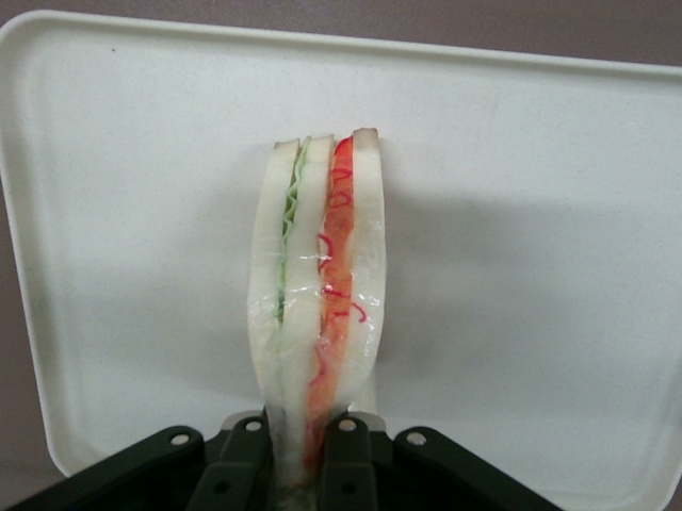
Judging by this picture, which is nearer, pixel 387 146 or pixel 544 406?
pixel 387 146

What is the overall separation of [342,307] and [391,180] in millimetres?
96

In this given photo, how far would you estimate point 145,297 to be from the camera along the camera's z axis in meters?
0.227

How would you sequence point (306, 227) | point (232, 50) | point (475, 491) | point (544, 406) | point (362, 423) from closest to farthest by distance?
point (475, 491) < point (362, 423) < point (306, 227) < point (232, 50) < point (544, 406)

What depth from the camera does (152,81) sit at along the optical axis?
193 mm

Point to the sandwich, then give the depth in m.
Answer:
(318,289), 0.133 m

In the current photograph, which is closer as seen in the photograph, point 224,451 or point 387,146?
point 224,451

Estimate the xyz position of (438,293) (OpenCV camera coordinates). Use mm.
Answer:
(51, 17, 223)

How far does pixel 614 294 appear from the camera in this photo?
22.2 centimetres

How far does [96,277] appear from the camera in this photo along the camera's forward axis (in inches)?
8.80

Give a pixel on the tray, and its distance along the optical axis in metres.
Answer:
(533,213), 0.209 metres

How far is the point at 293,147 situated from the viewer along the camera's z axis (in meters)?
0.176

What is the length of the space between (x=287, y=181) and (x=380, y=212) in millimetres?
39

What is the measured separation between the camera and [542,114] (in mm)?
195

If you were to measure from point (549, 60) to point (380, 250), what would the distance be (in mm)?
127

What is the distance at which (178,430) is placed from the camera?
0.112 metres

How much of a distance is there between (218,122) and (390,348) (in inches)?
5.88

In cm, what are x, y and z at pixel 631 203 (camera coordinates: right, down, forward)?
(14.5, -2.9, 20.7)

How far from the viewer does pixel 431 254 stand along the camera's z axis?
21.7 cm
